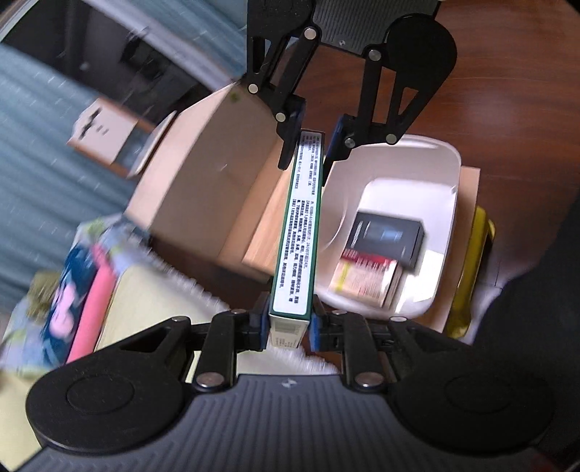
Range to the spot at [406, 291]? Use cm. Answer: 41.5 centimetres
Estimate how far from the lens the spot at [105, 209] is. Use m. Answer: 1.471 metres
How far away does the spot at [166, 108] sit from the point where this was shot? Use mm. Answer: 2453 millimetres
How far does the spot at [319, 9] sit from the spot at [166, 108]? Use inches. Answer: 118.6 inches
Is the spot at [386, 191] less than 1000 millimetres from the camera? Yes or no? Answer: yes
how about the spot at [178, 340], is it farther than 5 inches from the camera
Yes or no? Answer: no
